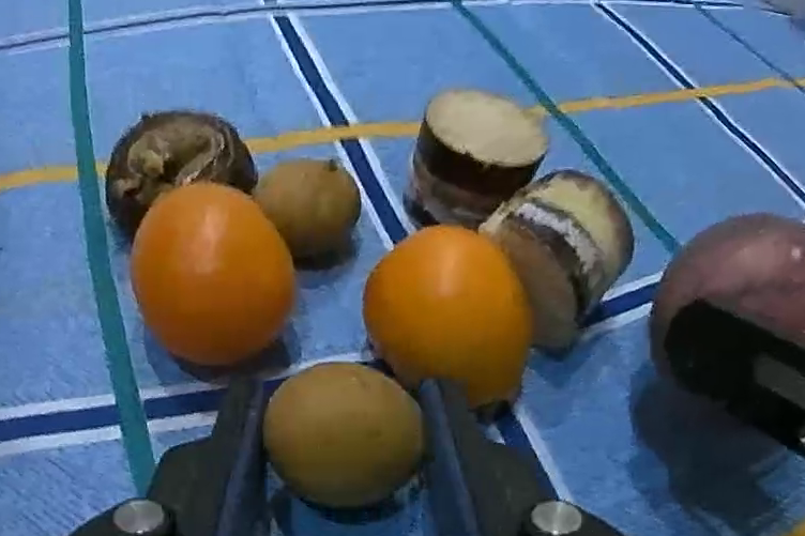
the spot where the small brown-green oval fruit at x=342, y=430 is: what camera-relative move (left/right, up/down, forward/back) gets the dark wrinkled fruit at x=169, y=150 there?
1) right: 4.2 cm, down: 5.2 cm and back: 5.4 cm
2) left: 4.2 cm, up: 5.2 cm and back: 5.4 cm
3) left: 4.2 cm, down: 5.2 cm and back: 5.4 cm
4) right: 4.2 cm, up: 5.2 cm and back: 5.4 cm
1
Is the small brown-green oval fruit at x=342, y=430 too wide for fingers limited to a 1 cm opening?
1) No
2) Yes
2
